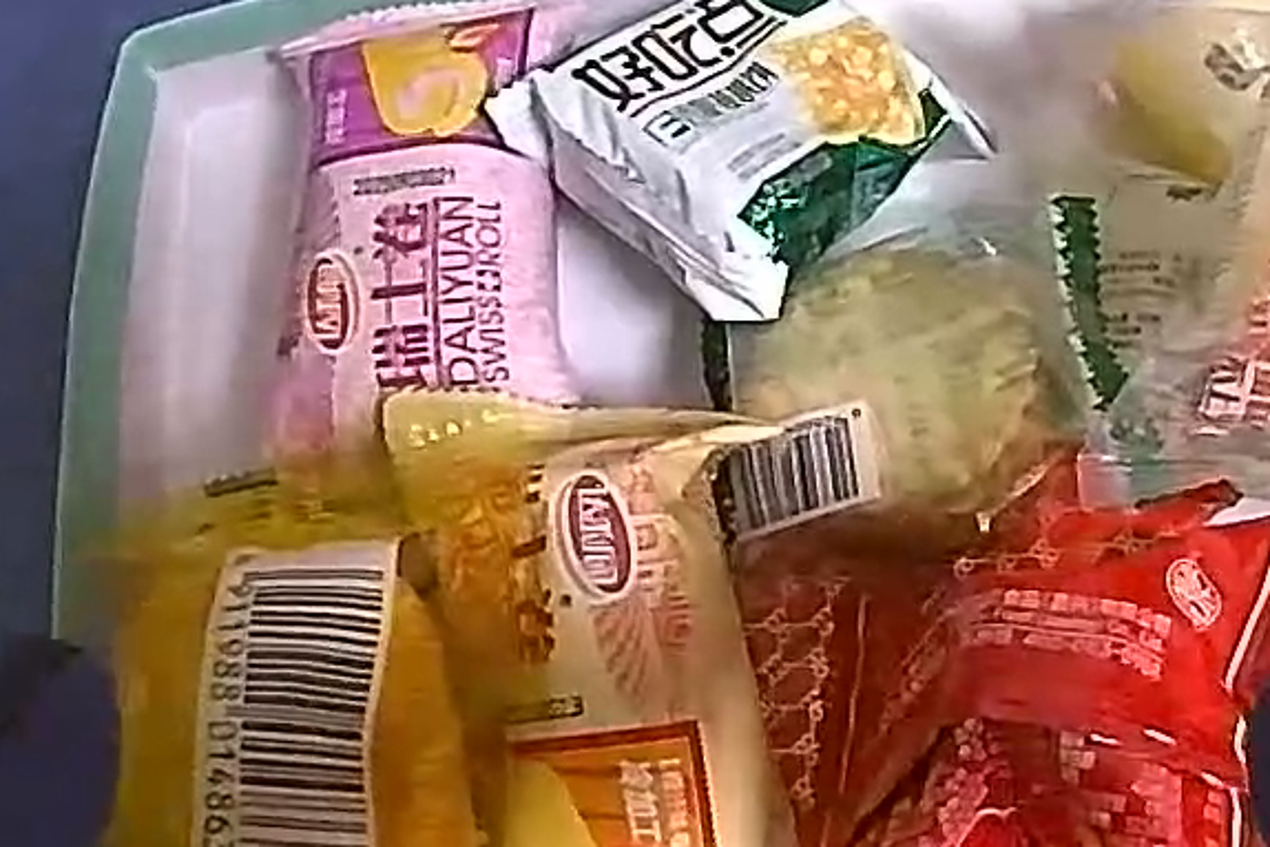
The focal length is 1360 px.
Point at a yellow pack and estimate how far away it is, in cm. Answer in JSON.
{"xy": [286, 814], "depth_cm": 15.5}
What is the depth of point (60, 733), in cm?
9.3
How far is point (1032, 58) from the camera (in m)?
0.28
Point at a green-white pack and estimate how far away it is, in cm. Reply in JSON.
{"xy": [762, 122], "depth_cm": 23.5}
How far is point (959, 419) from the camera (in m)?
0.20
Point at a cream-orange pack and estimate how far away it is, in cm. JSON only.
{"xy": [629, 682], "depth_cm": 18.1}
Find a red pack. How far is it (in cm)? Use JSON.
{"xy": [1032, 699], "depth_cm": 14.7}
